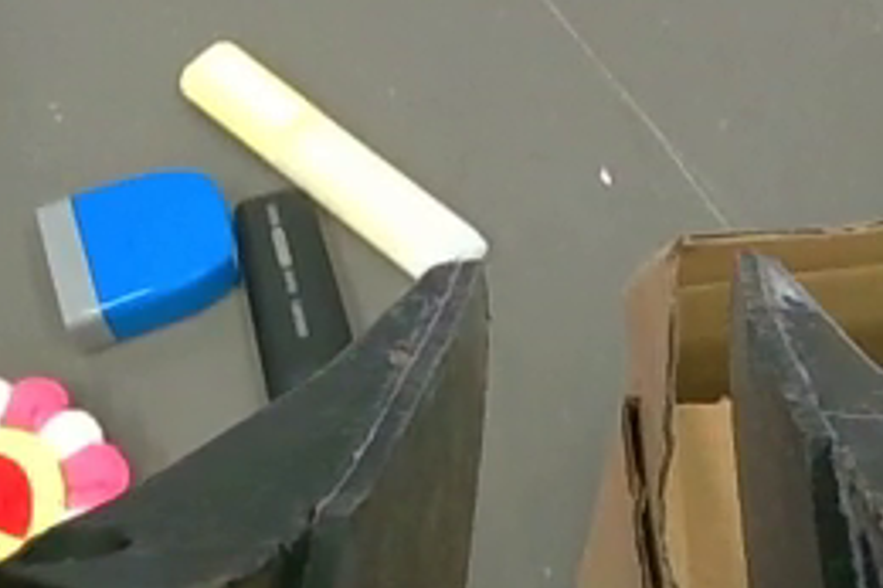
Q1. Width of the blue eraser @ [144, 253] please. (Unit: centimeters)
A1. 5.3 centimeters

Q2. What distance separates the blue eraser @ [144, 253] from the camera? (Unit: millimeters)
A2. 388 millimeters

